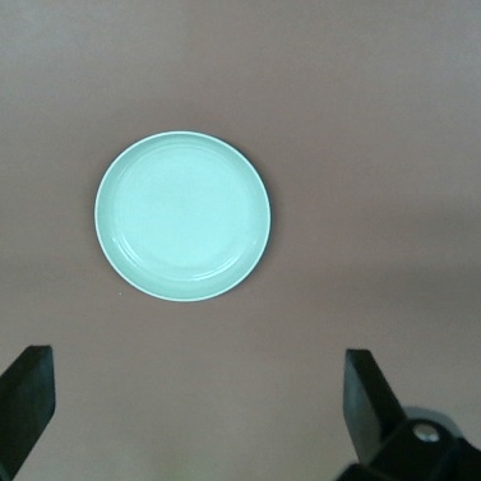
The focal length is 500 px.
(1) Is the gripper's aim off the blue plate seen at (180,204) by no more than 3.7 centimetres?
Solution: No
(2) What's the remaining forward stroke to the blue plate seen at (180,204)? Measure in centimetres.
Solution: 41.5
